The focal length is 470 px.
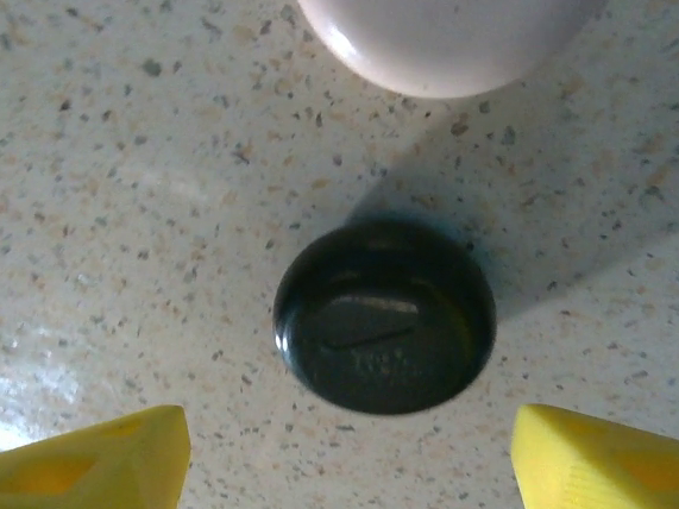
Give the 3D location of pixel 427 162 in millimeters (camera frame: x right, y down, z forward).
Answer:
(18, -19, 96)

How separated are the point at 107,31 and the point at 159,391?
0.10 m

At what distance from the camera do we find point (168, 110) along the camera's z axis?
97 millimetres

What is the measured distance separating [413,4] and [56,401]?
0.531ft

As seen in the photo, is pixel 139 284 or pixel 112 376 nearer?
pixel 139 284

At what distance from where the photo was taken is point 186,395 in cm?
14.4

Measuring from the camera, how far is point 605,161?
91mm

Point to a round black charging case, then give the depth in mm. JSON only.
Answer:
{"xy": [384, 316], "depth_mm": 94}

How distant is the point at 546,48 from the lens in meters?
0.07

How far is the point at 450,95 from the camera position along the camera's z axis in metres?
0.07

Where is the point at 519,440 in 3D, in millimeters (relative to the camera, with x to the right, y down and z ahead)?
(35, 36, 90)

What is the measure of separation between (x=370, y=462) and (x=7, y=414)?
0.13 metres

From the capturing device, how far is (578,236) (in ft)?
0.33

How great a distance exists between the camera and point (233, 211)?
0.354 feet

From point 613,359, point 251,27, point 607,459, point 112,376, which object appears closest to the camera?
point 607,459

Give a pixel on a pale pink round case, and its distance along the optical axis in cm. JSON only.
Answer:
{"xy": [453, 24], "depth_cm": 6.4}

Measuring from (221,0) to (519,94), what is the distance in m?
0.06

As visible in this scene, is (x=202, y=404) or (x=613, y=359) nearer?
(x=613, y=359)

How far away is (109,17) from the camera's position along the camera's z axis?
0.09 metres
